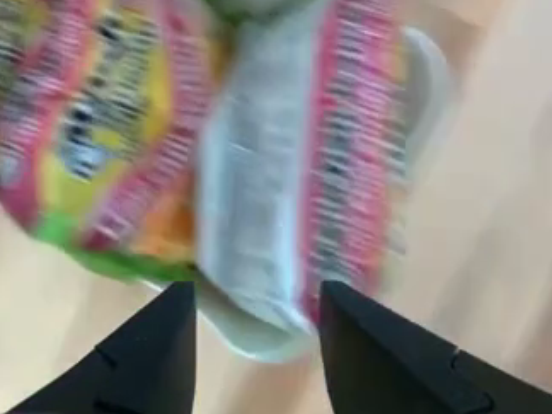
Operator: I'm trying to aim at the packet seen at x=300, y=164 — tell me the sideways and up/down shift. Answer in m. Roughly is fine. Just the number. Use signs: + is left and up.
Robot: [-0.02, +0.01]
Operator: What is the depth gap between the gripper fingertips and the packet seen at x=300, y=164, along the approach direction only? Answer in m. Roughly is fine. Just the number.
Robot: 0.08
